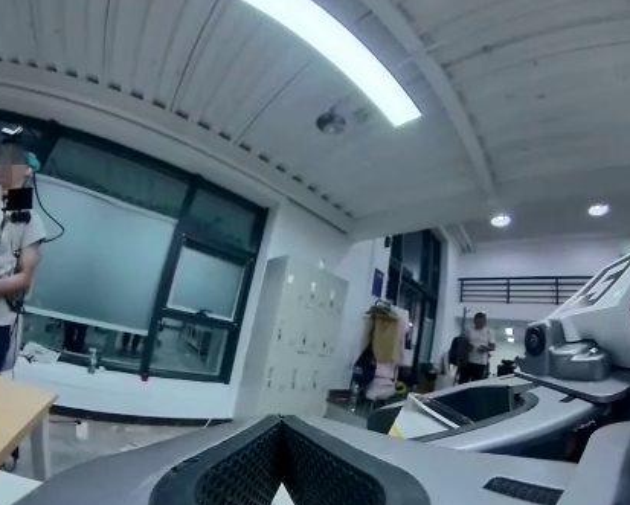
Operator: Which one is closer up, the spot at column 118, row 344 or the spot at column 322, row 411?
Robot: The spot at column 118, row 344
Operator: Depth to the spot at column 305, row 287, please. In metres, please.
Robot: 2.18 metres
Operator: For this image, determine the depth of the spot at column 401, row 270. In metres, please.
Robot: 4.87 metres
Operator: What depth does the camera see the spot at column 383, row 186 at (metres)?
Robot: 2.62 metres
